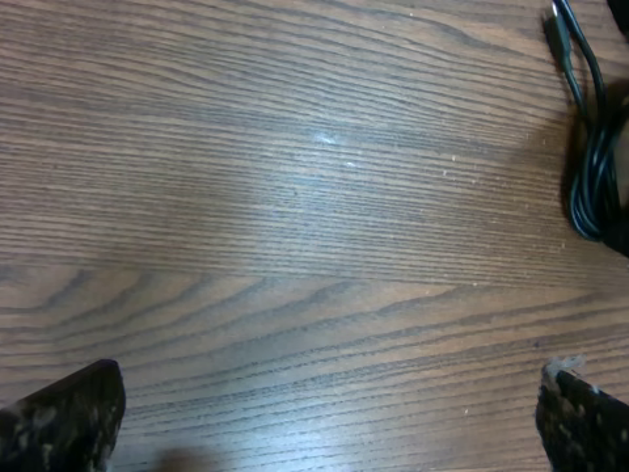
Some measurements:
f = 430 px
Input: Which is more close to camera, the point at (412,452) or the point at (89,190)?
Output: The point at (89,190)
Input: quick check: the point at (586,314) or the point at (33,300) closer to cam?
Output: The point at (33,300)
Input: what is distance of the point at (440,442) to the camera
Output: 26.9 centimetres
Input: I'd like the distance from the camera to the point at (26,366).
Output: 22.6 centimetres
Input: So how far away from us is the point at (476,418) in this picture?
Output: 27.2 centimetres
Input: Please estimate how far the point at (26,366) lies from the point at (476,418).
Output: 26.4 centimetres
